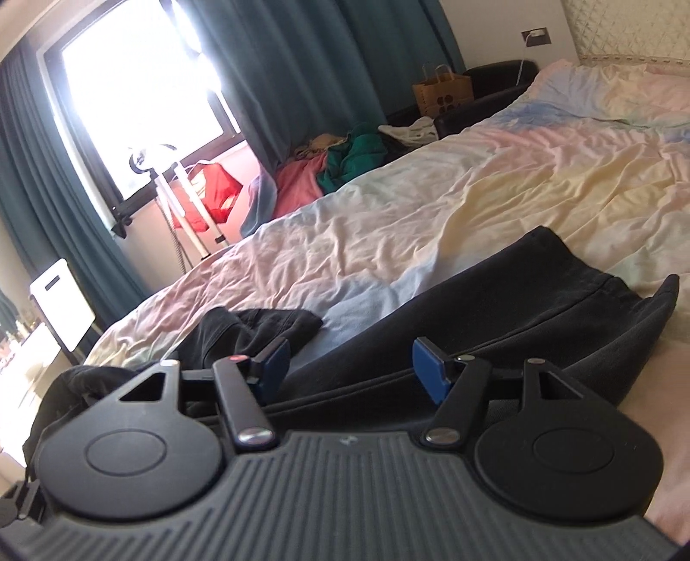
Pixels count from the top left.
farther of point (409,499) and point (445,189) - point (445,189)
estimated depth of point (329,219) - 654 millimeters
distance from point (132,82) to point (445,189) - 1938 millimeters
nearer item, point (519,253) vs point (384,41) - point (519,253)
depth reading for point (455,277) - 336 millimeters
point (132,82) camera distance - 1355 millimeters
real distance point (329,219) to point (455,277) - 371 millimeters
